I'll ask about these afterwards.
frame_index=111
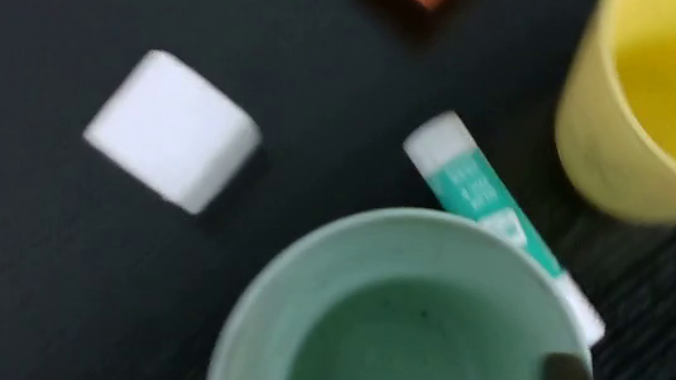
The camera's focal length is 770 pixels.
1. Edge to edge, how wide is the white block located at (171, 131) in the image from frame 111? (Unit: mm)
~45 millimeters
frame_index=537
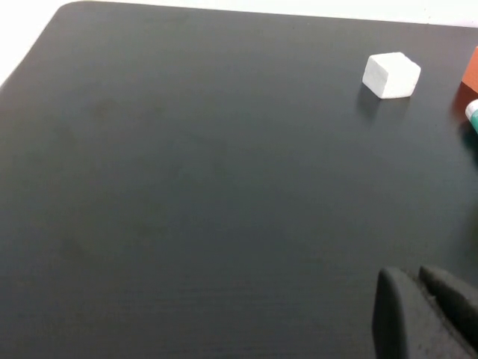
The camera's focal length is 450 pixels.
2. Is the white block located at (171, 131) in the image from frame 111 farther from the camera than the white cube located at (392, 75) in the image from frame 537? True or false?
False
